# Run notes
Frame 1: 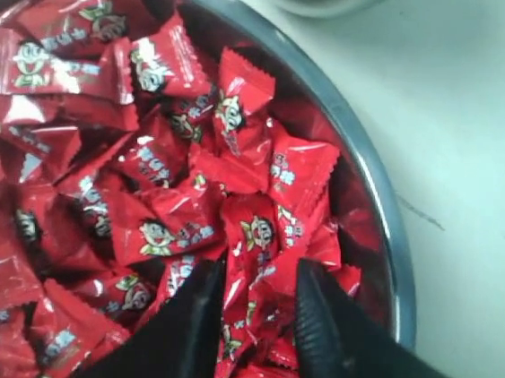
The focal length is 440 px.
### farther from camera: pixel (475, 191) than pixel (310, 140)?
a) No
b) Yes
b

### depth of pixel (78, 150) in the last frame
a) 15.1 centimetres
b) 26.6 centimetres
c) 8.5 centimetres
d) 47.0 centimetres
a

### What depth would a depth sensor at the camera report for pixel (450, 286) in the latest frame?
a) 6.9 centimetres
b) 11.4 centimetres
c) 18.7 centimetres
c

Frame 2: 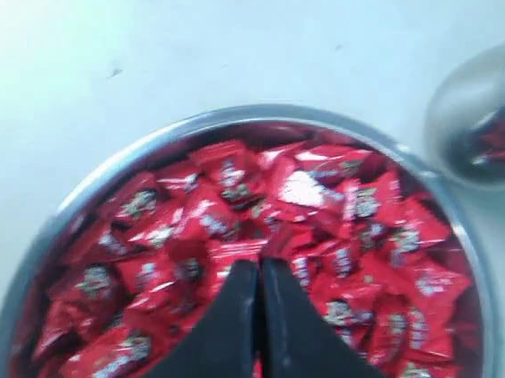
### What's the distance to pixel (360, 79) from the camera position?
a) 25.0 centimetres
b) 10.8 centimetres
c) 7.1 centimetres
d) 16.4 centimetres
a

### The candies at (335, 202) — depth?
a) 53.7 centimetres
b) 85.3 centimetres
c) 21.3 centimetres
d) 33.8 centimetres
c

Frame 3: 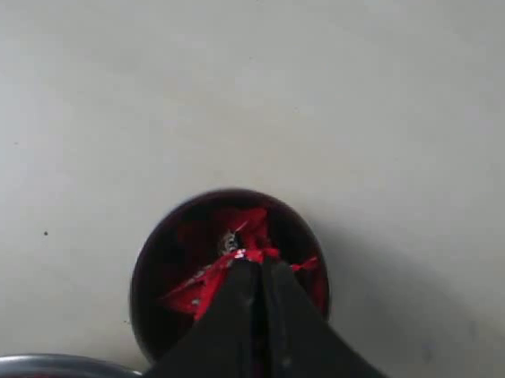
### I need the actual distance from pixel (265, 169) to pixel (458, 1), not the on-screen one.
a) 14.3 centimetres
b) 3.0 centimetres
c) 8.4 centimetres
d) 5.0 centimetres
a

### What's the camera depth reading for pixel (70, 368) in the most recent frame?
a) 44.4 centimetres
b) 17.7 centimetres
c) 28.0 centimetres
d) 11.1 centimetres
b

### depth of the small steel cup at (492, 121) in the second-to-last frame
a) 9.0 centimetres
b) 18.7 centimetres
b

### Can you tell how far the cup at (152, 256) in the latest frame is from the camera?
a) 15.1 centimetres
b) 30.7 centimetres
a

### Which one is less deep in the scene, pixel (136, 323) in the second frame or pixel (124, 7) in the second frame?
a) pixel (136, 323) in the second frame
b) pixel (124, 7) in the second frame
a

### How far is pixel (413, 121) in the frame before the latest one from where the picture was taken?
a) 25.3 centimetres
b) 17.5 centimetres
a

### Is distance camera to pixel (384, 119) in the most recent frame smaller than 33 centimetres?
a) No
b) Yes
b

